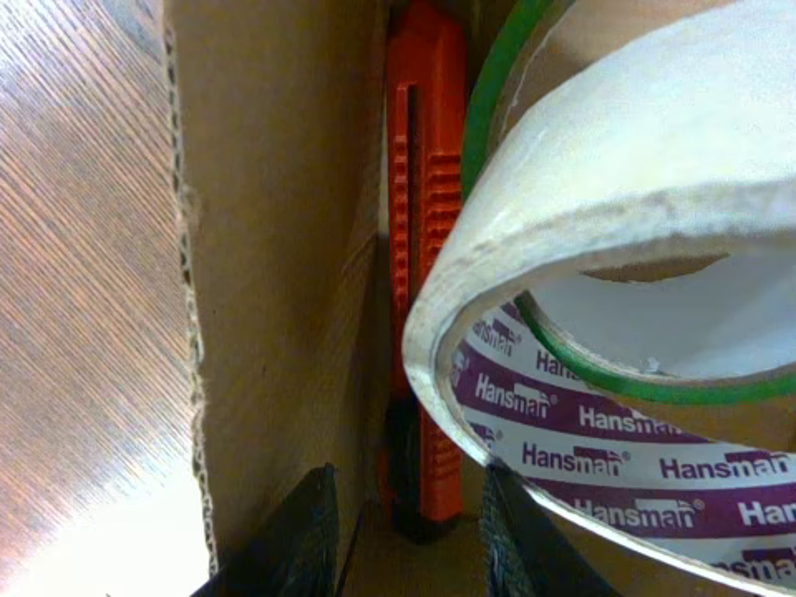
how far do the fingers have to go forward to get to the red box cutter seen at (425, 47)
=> Around 6.3 cm
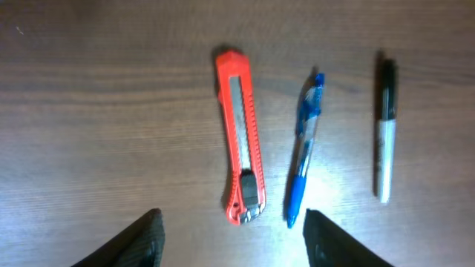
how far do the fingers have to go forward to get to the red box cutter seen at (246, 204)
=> Around 9.2 cm
